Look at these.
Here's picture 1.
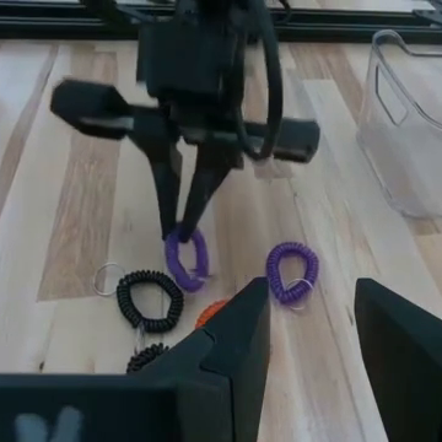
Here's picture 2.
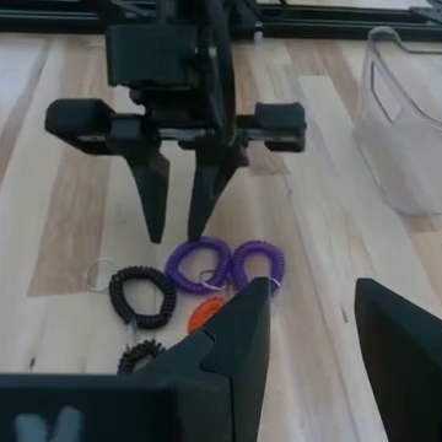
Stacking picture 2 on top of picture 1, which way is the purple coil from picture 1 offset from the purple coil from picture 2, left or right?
right

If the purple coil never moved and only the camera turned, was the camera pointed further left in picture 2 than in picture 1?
no

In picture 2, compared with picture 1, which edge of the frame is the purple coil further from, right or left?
right

